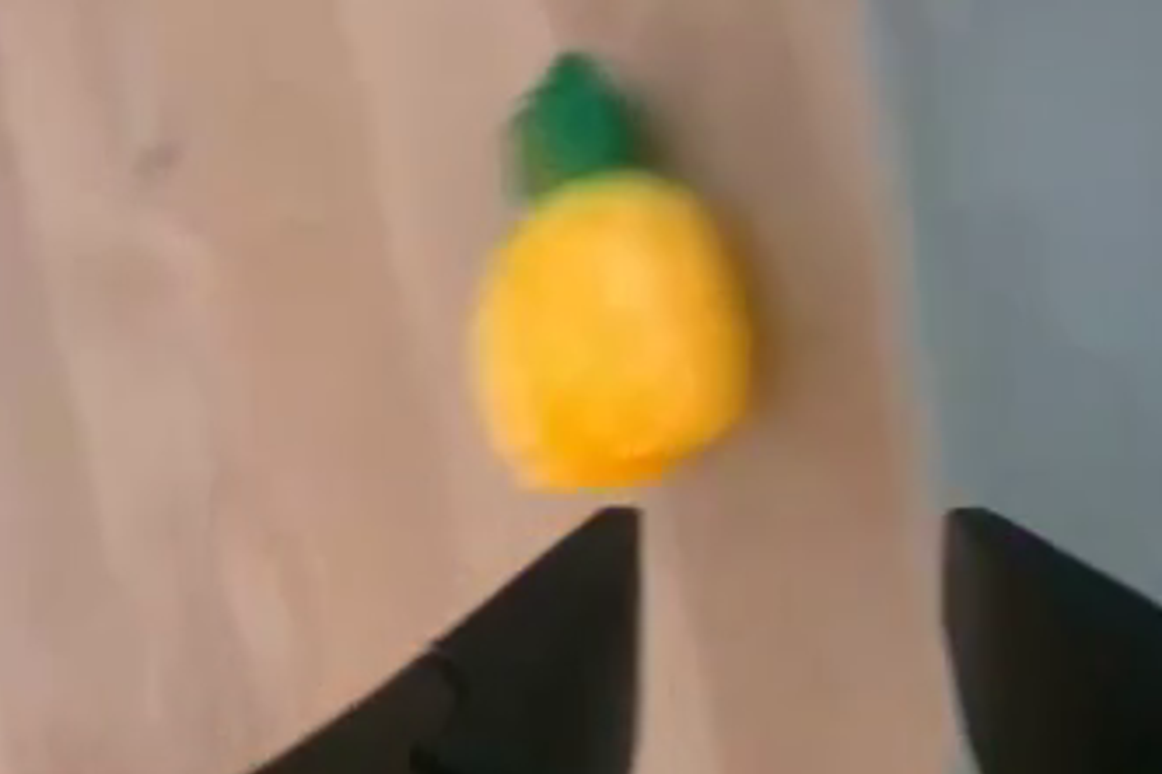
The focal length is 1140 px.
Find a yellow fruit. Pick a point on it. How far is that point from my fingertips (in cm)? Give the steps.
Where the fingertips would meet: pixel (803, 570), depth: about 11.0 cm
Yellow fruit: pixel (607, 330), depth: about 18.6 cm
Ahead = object depth - fingertip depth = 18.6 - 11.0 = 7.6 cm
Right of the fingertips: about -2.5 cm
Down from the fingertips: about -2.6 cm
Straight-line distance = sqrt(ahead^2 + right^2 + down^2) = sqrt(7.6^2 + (-2.5)^2 + (-2.6)^2) = 8.4 cm
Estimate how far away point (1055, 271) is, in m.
0.205
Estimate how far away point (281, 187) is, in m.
0.251
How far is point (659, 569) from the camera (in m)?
0.232
